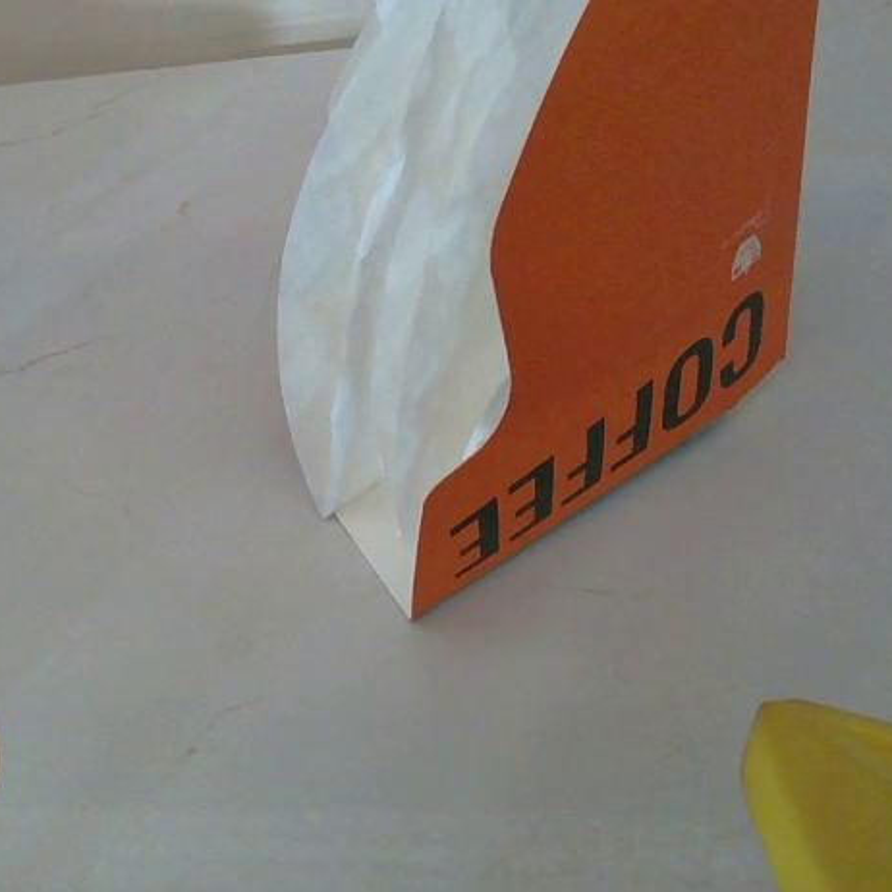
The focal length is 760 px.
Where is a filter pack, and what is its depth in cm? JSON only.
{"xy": [632, 290], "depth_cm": 15.0}
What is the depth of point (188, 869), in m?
0.152
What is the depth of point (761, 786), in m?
0.090
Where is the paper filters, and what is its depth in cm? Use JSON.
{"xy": [390, 251], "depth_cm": 14.9}
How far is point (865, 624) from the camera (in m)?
0.164
